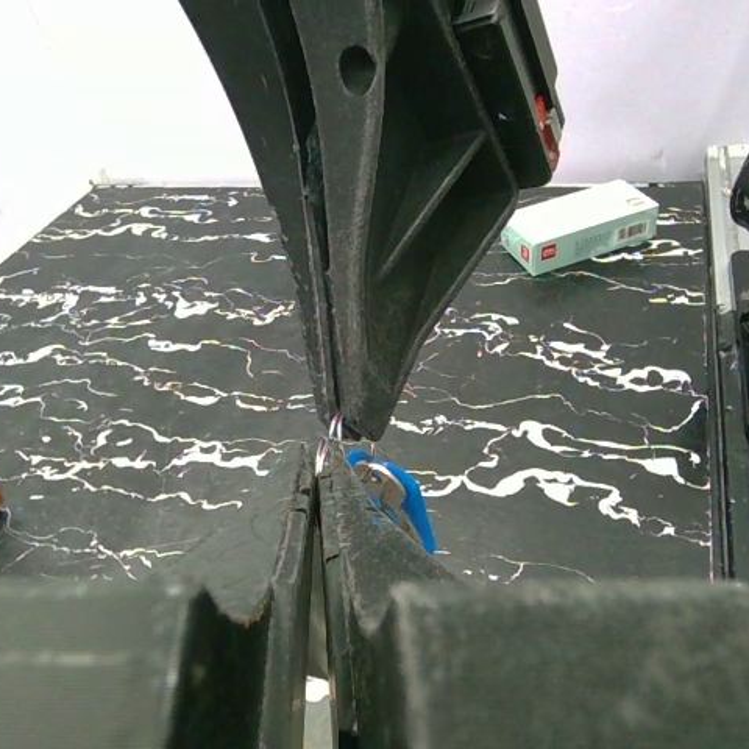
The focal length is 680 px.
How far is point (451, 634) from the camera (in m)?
0.032
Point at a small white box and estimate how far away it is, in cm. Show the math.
Location: (598, 219)
Endpoints: (505, 249), (654, 202)
Apparent size = √((654 − 505)² + (249 − 202)²) = 156 px
Real size ≈ 12.3 cm
Depth = focal length × real size / apparent size = 680 × 12.3 / 156 = 53.6 cm
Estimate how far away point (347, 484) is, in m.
0.117
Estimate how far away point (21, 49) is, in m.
0.778
